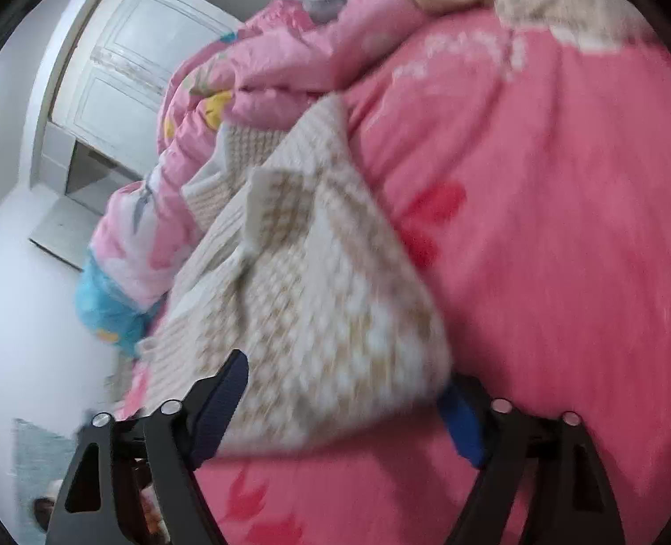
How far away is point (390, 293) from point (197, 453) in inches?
3.35

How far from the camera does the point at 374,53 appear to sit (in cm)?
31.3

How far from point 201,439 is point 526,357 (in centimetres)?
10.7

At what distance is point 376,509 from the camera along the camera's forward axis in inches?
3.06

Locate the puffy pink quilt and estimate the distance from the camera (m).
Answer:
(266,74), 0.343 m

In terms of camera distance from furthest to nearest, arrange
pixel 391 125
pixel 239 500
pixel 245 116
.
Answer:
pixel 245 116, pixel 391 125, pixel 239 500

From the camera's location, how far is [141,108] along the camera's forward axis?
1.550 metres

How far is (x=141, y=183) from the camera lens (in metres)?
0.533

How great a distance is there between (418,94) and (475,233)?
16.9 cm

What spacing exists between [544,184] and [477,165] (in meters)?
0.044

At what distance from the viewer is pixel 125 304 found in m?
0.651

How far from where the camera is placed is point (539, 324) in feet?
0.241

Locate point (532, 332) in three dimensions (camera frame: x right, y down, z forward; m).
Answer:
(0.068, 0.020, 0.074)

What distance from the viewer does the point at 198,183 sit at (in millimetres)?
407

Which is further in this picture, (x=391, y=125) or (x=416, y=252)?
(x=391, y=125)

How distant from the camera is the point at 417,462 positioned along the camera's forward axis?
0.266 feet

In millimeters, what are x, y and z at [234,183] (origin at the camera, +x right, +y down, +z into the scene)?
(-156, -139, 389)

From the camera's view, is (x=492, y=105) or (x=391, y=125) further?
(x=391, y=125)

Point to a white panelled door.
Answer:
(115,78)
